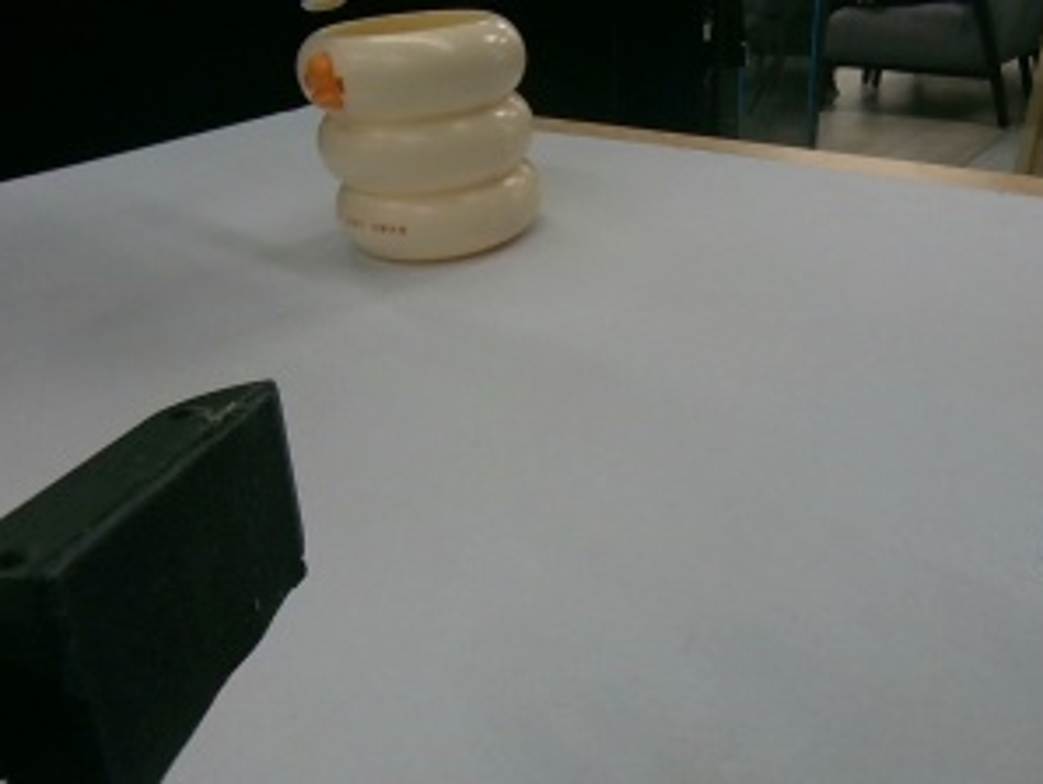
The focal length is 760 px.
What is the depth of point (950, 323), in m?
0.284
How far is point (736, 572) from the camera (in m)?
0.189
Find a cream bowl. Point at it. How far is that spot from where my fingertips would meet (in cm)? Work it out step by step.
Where the fingertips would meet: at (677, 478), depth ≈ 11.2 cm
Cream bowl: at (411, 64), depth ≈ 31.7 cm
Ahead = object depth − fingertip depth = 31.7 − 11.2 = 20.5 cm
Right of the fingertips ≈ -9.5 cm
Down from the fingertips ≈ -15.8 cm
Distance = √(ahead² + right² + down²) = √(20.5² + (-9.5)² + (-15.8)²) = 27.6 cm
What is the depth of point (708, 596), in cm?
18.3
